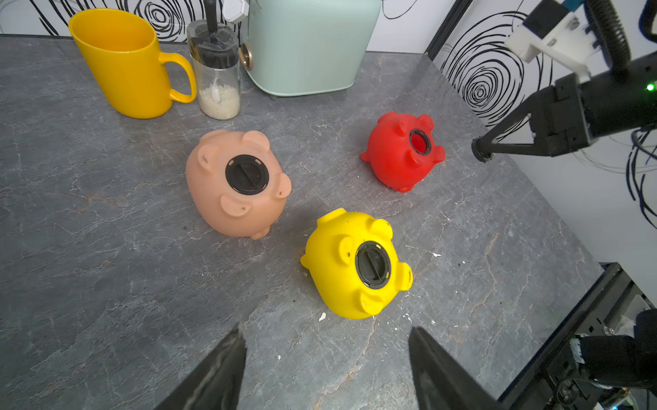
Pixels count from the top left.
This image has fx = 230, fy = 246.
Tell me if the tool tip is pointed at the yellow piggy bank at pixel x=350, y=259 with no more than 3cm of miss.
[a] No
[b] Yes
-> a
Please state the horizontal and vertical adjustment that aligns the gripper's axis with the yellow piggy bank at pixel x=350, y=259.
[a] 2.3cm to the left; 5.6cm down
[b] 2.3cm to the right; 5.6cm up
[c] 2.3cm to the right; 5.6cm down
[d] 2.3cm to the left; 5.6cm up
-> c
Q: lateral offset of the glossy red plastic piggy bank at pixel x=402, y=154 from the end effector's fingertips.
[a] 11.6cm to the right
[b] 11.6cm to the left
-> a
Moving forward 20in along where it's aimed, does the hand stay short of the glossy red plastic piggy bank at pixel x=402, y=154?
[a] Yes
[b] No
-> b
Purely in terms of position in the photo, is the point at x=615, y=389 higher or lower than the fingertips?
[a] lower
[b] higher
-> a
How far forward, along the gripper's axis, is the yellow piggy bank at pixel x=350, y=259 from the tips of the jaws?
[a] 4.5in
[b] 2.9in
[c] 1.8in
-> a
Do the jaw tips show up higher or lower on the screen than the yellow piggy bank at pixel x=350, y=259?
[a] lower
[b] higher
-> a
